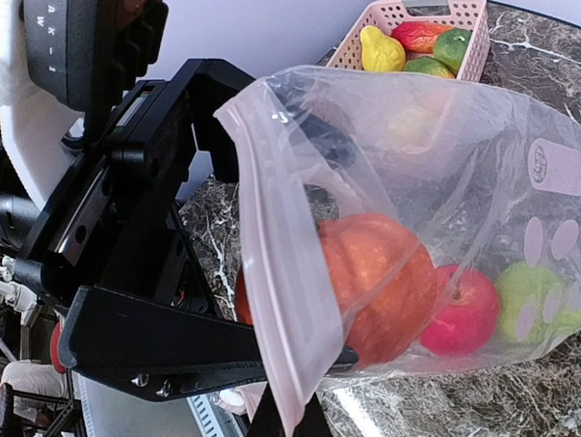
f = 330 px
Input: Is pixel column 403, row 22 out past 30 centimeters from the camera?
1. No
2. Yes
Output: 2
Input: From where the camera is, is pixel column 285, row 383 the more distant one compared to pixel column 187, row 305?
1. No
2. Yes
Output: 1
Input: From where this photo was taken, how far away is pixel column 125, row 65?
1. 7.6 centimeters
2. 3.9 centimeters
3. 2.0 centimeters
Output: 1
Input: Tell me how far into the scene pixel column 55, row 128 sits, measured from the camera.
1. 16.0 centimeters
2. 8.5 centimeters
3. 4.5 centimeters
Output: 2
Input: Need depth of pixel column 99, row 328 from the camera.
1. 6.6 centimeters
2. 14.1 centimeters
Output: 1
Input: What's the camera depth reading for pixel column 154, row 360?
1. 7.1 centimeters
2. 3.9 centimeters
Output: 1
